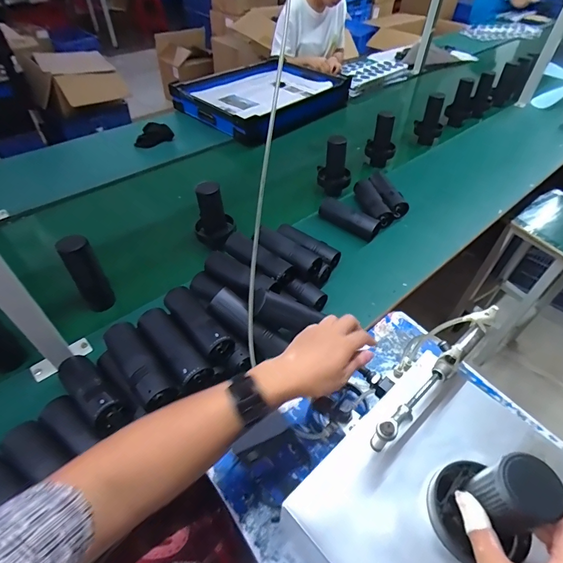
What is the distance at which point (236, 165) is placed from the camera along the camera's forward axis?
4.474 feet

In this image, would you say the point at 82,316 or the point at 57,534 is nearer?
the point at 57,534

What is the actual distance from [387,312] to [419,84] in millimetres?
1771

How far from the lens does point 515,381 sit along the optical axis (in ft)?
4.96

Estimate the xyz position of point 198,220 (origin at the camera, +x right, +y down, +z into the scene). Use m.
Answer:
(-0.206, -0.151, 0.893)

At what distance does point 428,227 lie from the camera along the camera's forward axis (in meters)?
0.98

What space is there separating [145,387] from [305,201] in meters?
0.78

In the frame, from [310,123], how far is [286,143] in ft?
0.54

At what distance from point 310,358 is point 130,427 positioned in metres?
0.21

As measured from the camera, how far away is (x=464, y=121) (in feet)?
4.96

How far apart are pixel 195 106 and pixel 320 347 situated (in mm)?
1311

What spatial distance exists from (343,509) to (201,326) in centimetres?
32.7

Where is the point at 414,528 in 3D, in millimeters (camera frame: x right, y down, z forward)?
(146, 271, 393)

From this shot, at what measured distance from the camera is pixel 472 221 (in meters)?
1.00

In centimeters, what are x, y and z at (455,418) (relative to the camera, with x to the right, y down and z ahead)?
(23.2, 18.2, 47.8)

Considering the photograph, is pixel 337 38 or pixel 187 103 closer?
pixel 187 103

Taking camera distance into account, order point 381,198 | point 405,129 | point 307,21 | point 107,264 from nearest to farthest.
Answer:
point 107,264
point 381,198
point 307,21
point 405,129

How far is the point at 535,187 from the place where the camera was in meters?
1.18

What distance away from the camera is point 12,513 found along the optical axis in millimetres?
285

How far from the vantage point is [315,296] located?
74.1 cm

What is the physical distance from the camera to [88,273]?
2.492 ft

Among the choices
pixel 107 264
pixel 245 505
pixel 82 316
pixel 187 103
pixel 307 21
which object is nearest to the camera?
pixel 245 505

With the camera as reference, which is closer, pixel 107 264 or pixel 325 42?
pixel 107 264
